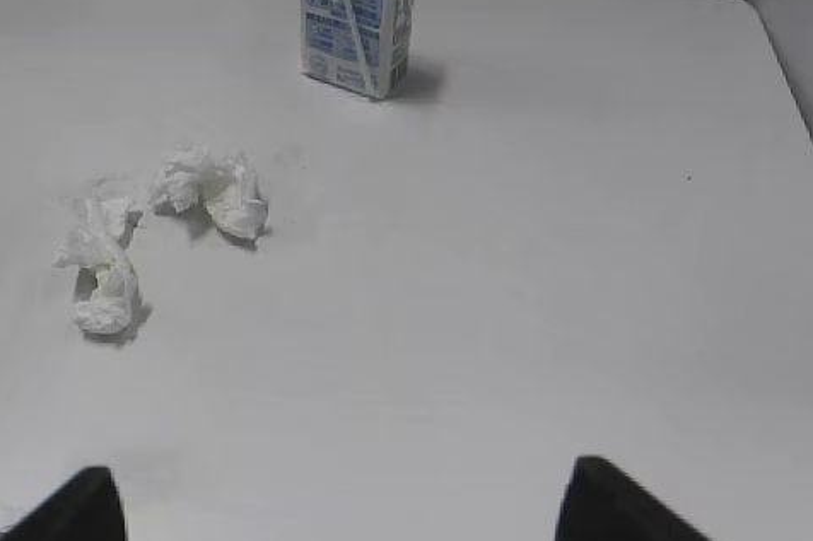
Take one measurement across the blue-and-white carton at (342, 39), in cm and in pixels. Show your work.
True size ~ 6.9 cm
Edges: (301, 39), (409, 39)
Apparent size = 409 - 301 = 108 px
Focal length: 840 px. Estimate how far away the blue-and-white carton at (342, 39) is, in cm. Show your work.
Depth = focal length * true size / apparent size = 840 * 6.9 / 108 = 53.7 cm
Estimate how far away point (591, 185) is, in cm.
49.7
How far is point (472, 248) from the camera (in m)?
0.464
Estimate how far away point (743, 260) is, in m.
0.461
